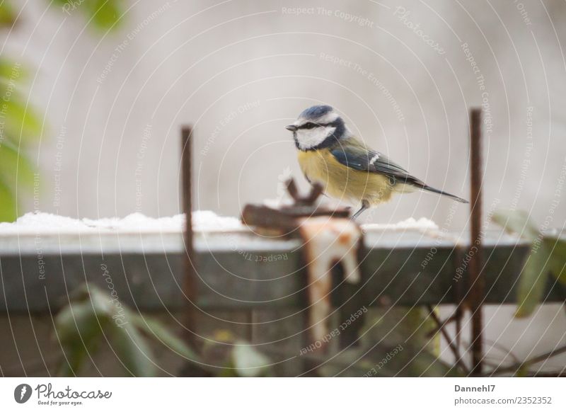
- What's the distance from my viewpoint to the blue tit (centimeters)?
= 43.1
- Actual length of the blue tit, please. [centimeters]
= 11.6
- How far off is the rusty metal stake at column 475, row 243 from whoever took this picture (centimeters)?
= 43.9
